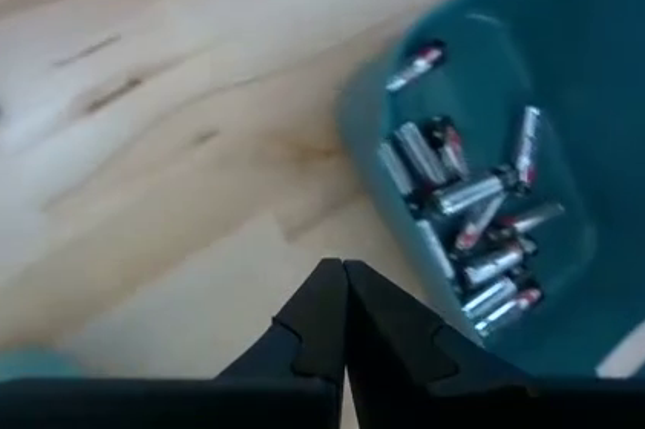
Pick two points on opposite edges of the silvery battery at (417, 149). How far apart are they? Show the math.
Physical size ≈ 3.7 cm
Opposite edges: (403, 126), (440, 186)
Size in the image = √((440 − 403)² + (186 − 126)²) = 70 px
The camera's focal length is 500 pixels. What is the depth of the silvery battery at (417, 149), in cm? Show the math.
Distance from the camera = focal length × physical size ÷ size in the image = 500 × 3.7 ÷ 70 = 26.4 cm
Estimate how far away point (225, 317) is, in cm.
23.9
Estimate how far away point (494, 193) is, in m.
0.260
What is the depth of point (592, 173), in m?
0.292
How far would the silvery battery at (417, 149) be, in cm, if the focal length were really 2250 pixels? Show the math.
Distance from the camera = focal length × physical size ÷ size in the image = 2250 × 3.7 ÷ 70 = 118.9 cm
